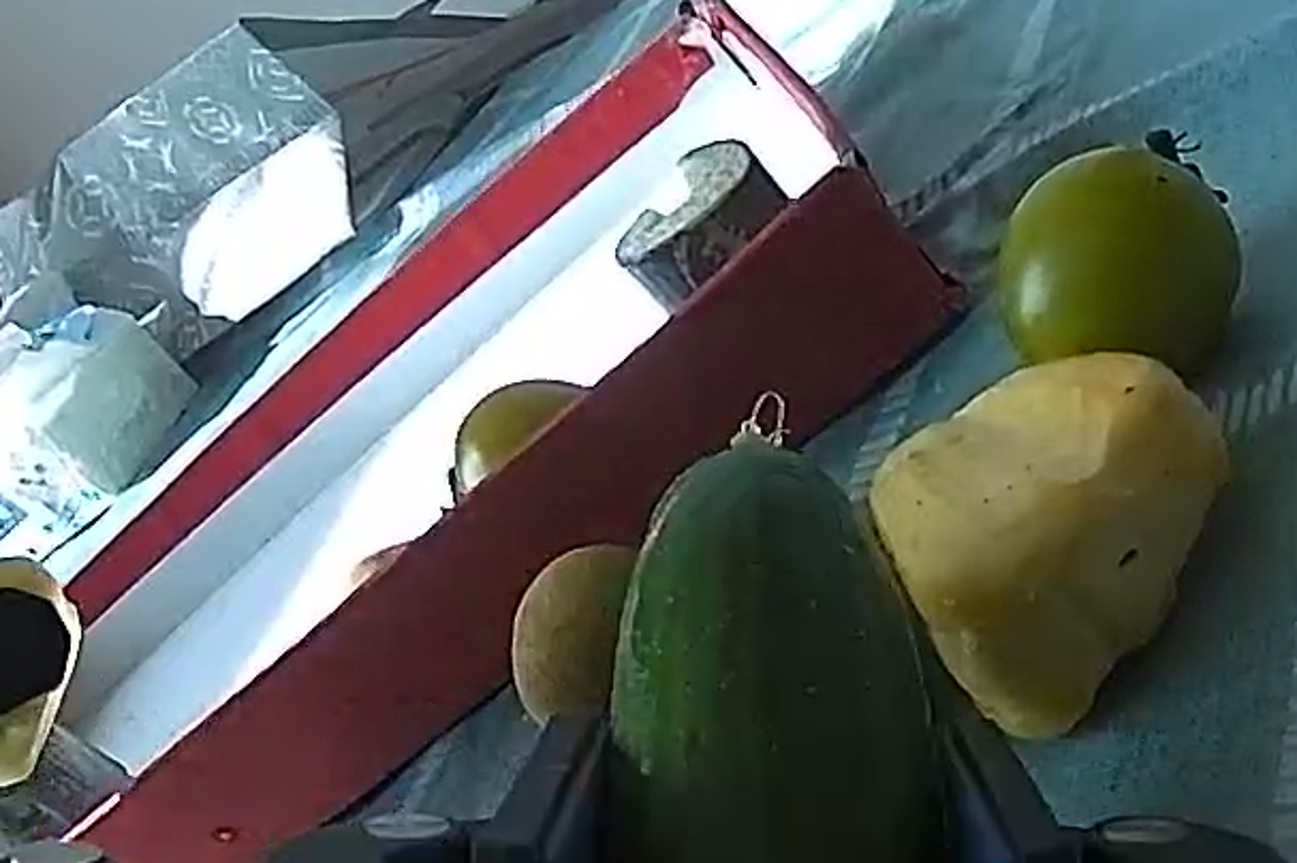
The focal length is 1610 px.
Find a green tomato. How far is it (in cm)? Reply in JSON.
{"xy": [1116, 248], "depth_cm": 20.9}
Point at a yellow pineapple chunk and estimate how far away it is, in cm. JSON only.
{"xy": [1054, 539], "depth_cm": 17.4}
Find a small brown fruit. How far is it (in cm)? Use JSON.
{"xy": [565, 626], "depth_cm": 23.6}
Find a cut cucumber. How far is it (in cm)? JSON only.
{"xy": [778, 785], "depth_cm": 11.8}
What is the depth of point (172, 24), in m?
1.09
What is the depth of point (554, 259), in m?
0.45
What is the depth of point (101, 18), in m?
1.12
